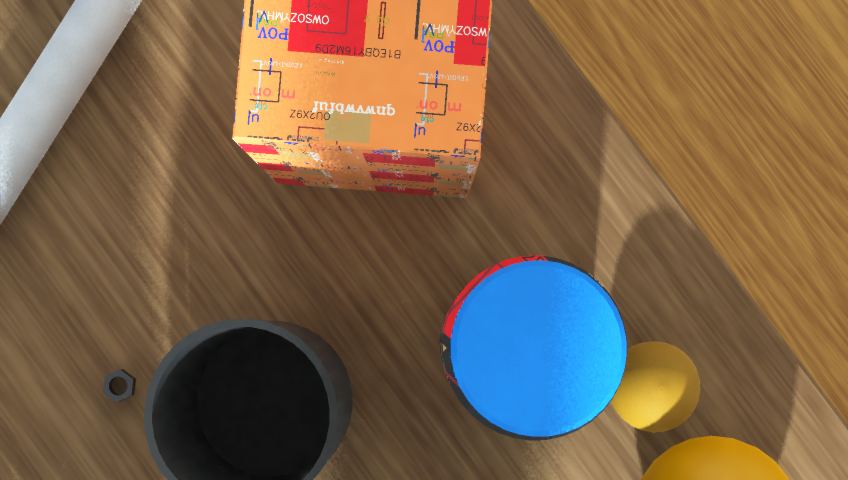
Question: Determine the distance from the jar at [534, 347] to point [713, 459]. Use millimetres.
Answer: 131

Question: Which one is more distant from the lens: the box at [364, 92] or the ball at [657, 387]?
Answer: ball

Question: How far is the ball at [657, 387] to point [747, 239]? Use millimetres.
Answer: 718

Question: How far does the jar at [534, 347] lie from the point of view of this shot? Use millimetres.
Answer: 512

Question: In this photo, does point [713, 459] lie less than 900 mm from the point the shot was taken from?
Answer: yep

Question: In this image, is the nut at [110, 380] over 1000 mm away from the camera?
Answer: nope

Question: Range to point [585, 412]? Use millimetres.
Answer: 510

